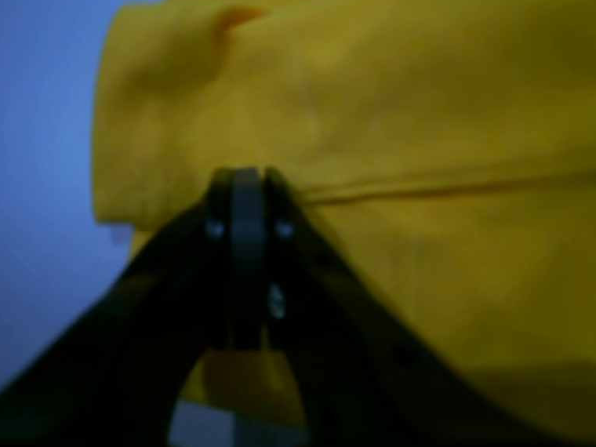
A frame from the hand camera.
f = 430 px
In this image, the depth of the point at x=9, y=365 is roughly 14.7 centimeters.
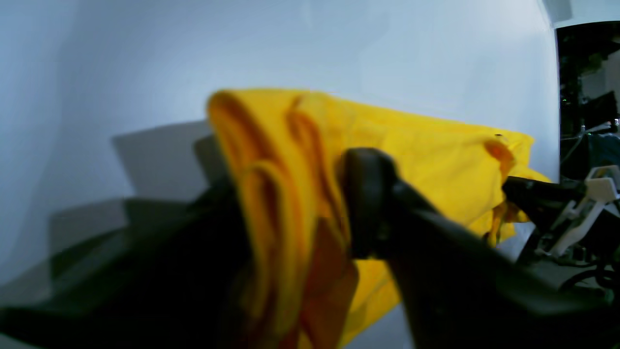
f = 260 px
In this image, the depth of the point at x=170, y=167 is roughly 9.6 centimeters.
